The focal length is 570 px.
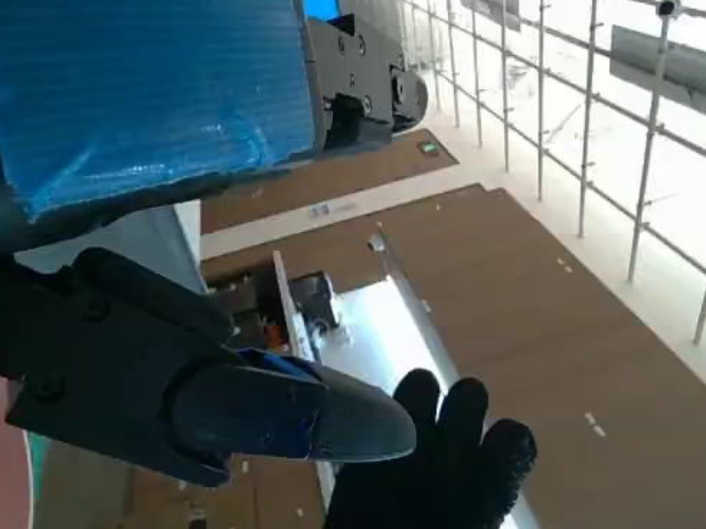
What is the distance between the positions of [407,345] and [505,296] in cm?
50.0

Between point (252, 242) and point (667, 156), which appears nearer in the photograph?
point (667, 156)

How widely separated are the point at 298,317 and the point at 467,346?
2.743ft

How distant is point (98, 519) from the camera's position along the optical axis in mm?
1876

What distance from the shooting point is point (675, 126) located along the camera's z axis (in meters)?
2.537

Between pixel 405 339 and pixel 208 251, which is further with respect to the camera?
pixel 208 251

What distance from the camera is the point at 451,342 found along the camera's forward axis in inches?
95.00

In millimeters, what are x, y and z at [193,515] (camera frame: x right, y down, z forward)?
(-514, 810, 1773)

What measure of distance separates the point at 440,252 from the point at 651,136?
1109mm

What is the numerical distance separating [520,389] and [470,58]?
285.4cm

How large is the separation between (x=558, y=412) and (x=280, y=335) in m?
1.293

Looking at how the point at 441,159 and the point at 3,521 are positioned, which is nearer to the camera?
the point at 3,521

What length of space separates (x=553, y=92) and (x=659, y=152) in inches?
34.37

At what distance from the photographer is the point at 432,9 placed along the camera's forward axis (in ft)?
14.918

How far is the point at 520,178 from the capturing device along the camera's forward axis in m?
3.550

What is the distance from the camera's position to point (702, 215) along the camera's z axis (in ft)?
8.132

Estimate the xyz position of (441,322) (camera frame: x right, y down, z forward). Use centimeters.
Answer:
(39.2, 25.7, 252.2)

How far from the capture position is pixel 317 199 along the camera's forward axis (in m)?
3.632

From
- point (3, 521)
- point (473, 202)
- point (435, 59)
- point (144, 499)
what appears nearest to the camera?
point (3, 521)

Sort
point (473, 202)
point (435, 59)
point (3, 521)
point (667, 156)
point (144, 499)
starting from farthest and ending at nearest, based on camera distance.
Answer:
1. point (435, 59)
2. point (473, 202)
3. point (667, 156)
4. point (144, 499)
5. point (3, 521)

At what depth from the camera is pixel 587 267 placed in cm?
270.3

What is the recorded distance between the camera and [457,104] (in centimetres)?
432.8

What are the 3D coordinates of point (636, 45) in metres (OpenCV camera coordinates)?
(1.287, -0.995, 2.635)
